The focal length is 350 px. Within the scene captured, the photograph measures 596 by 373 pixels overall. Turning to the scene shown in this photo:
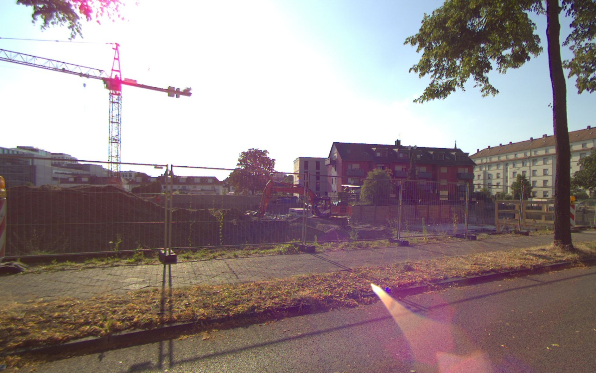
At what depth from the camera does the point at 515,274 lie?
22.4 ft

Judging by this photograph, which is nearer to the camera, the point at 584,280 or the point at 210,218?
the point at 584,280

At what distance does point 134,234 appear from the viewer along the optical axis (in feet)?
48.8

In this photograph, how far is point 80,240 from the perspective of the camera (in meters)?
13.4

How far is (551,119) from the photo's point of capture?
9578 mm

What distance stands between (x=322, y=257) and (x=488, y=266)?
3.54 meters

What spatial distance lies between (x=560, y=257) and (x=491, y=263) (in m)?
2.59

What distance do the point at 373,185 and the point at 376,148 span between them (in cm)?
2074

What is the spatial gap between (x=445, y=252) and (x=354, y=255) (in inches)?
99.2

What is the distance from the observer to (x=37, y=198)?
1422 cm

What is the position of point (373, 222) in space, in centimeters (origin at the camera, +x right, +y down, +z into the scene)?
(988, 456, 4475)

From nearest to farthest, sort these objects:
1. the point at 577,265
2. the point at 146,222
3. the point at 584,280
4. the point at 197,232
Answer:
1. the point at 584,280
2. the point at 577,265
3. the point at 146,222
4. the point at 197,232

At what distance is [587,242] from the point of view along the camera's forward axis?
33.8ft

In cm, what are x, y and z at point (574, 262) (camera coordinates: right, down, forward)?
(686, 180, 826)

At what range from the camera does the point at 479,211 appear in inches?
2704

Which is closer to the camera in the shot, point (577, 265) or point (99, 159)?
point (99, 159)

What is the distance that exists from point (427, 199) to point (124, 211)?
56870mm

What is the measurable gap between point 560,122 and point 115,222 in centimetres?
1635

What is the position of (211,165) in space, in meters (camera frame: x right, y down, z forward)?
(-1.99, -0.46, 8.16)

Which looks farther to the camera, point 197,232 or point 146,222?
point 197,232

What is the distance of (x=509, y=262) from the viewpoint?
7461mm

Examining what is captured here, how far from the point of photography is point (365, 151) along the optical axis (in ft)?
254

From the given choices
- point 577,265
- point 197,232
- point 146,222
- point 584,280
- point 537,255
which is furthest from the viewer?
point 197,232
